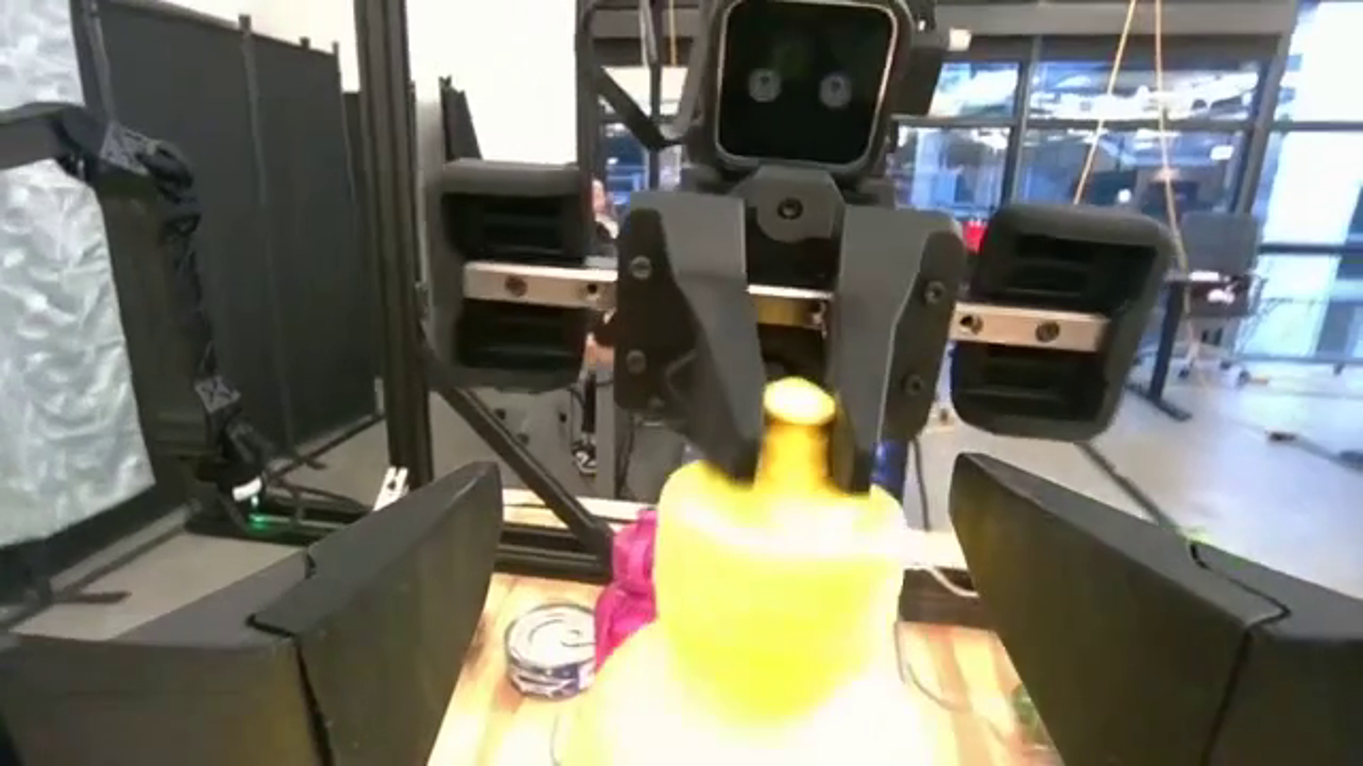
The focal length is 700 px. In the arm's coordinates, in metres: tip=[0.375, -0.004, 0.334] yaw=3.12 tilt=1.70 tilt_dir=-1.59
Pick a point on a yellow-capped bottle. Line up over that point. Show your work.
Yellow-capped bottle: pixel (754, 679)
Spot straight below the gripper: (742, 526)
Offset right in the image ≈ 0.003 m
Offset up in the image ≈ -0.005 m
Image right, in the arm's axes = (cos(yaw), sin(yaw)) = (cos(3.12), sin(3.12)) = (-1.000, 0.022)
Image up, in the arm's axes = (-sin(yaw), cos(yaw)) = (-0.022, -1.000)
Move = offset right * image right + offset up * image up = 0.003 * (-1.000, 0.022) + (-0.005) * (-0.022, -1.000) = (-0.003, 0.005) m
New position = tip + move = (0.375, -0.004) + (-0.003, 0.005) = (0.372, 0.001) m
Length of the move = sqrt((-0.003)^2 + 0.005^2) = 0.006 m
Already lined up (within 0.02 m)? 0.006 < 0.02, so yes
